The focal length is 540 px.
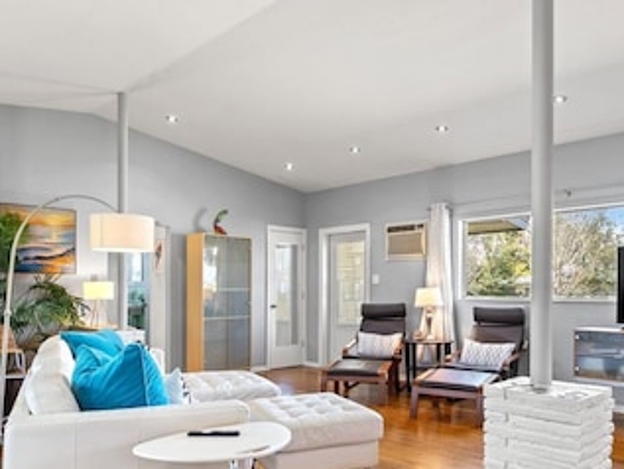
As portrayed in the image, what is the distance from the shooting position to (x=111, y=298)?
5930mm

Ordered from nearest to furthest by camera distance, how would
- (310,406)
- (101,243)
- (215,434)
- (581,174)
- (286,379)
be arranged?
(215,434) → (310,406) → (101,243) → (581,174) → (286,379)

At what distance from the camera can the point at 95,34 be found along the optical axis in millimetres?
4126

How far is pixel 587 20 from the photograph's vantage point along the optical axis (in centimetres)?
329

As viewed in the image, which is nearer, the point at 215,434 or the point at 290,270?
the point at 215,434

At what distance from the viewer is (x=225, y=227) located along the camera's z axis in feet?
24.5

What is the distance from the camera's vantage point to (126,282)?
6149mm

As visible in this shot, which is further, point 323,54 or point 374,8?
point 323,54

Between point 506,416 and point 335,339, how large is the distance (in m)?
5.68

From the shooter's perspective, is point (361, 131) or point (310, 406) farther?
point (361, 131)

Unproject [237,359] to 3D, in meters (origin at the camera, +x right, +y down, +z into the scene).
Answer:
(-0.97, 1.71, 7.29)

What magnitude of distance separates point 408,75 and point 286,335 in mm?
4702

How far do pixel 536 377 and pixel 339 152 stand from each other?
184 inches

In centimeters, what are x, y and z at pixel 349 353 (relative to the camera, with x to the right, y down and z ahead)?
(44, 135, 593)

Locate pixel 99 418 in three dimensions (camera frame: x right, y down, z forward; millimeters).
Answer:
(-843, 752, 2225)

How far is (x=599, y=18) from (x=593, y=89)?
1009 millimetres

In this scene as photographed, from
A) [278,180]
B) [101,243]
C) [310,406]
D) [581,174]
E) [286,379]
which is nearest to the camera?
[310,406]

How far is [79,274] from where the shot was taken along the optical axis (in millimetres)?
6160

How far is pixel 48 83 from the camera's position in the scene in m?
5.26

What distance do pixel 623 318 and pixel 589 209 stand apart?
1.23 metres

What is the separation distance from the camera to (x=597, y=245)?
5.05 metres

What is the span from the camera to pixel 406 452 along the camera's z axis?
365cm

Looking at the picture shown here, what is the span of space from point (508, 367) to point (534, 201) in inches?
129
